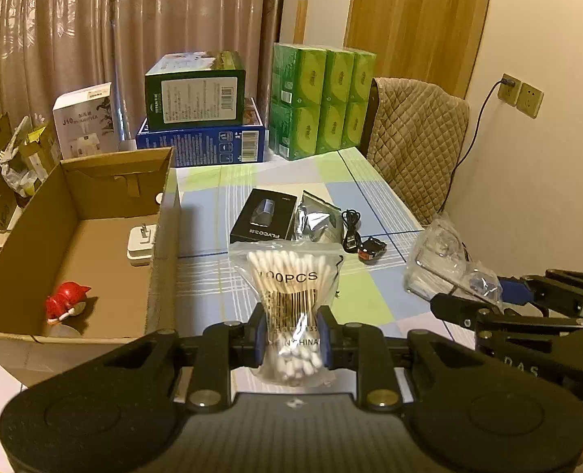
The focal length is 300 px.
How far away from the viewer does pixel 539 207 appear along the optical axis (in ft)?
2.19

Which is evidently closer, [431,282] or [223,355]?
[223,355]

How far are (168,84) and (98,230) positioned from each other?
0.30 metres

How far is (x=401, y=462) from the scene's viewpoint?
0.04m

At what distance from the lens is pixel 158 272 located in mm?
273

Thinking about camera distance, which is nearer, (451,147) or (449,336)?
(449,336)

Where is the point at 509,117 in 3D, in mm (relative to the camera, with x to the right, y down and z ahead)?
(682, -376, 715)

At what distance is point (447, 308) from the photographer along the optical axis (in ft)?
0.57

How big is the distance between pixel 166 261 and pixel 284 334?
0.776 ft

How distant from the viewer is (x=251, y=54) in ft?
4.31

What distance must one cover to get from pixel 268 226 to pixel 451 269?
0.30 m

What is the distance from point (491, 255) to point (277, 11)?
56.51 inches

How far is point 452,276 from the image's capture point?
18.6 cm

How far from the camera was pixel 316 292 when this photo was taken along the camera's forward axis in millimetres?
148

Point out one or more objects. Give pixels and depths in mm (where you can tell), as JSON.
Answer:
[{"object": "white charger", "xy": [141, 245], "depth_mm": 401}, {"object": "black cable", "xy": [351, 228]}, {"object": "silver foil pouch", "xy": [318, 220], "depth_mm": 478}, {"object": "padded chair", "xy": [416, 139], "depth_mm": 877}, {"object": "black box", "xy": [262, 220], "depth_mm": 454}, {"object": "open cardboard box", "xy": [100, 241], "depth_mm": 434}]

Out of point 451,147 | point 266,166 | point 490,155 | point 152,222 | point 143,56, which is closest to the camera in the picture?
point 152,222

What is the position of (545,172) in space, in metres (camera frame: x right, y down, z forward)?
(0.730, -0.187, 0.630)

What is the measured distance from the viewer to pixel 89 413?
46 millimetres
